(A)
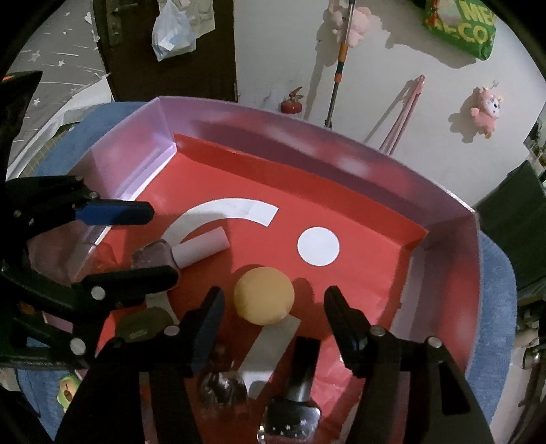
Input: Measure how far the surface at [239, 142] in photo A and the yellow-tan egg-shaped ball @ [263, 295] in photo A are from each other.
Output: 130 millimetres
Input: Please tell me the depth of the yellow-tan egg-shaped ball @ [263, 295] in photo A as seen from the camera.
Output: 127 millimetres
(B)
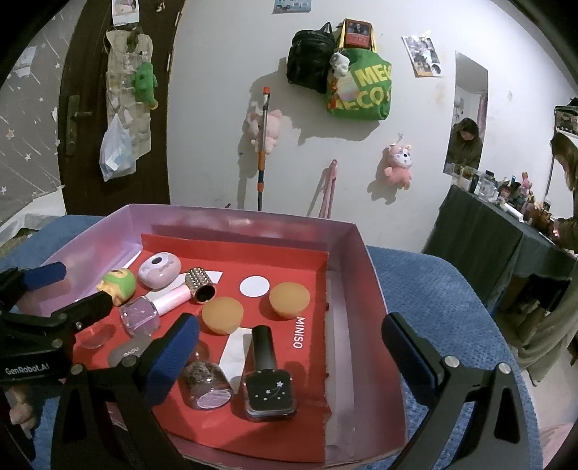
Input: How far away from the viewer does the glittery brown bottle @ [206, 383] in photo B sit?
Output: 115 millimetres
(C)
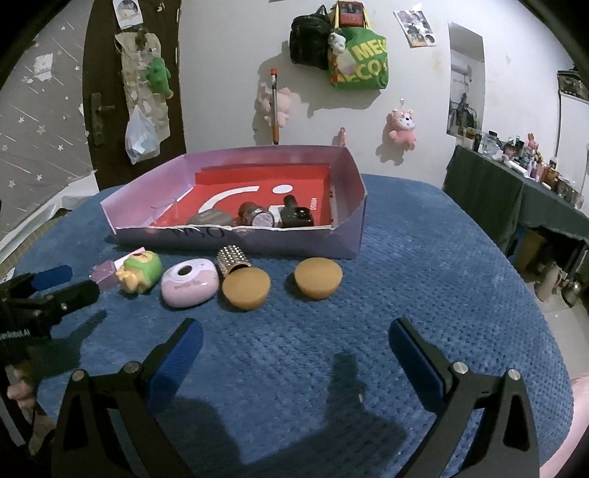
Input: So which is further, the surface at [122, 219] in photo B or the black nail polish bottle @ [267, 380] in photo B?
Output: the surface at [122, 219] in photo B
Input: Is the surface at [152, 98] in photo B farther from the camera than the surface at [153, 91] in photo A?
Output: yes
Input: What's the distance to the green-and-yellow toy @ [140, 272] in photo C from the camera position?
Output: 165 millimetres
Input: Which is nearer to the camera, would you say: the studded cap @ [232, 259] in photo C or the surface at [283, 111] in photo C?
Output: the studded cap @ [232, 259] in photo C
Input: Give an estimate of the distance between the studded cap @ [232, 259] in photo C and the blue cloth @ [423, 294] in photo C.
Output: 167 millimetres
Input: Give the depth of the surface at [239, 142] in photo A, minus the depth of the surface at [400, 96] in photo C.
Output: -811 millimetres
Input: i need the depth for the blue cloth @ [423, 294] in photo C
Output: 171 millimetres
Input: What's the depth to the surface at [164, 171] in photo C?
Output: 332 millimetres
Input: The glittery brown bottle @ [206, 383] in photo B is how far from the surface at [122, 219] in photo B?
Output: 259 millimetres
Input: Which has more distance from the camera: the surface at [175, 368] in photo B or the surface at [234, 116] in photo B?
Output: the surface at [234, 116] in photo B
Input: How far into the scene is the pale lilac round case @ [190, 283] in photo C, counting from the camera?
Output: 160 millimetres
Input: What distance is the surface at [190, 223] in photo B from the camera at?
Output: 258 millimetres
